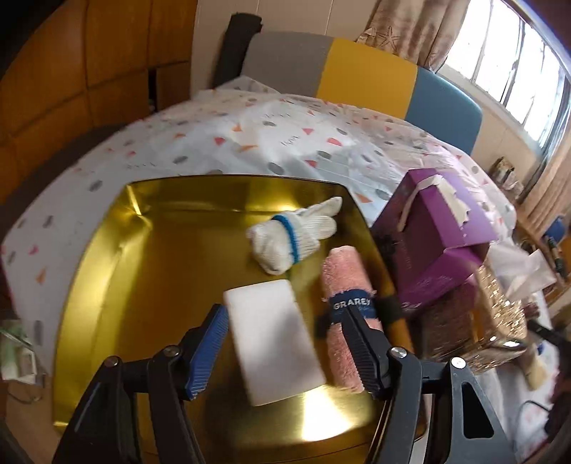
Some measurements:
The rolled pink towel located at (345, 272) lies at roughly 7.3in from the camera.
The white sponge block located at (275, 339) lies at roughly 6.0in from the camera.
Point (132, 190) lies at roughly 8.6in from the camera.
